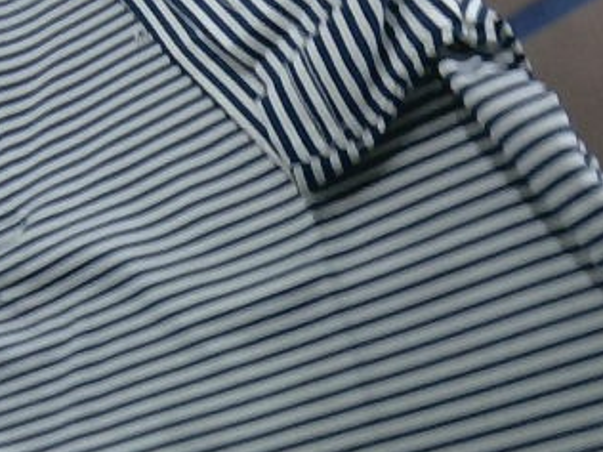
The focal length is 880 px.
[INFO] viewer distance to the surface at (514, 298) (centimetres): 25.6
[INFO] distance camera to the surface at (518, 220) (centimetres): 26.1
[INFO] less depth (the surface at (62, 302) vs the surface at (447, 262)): surface at (447, 262)
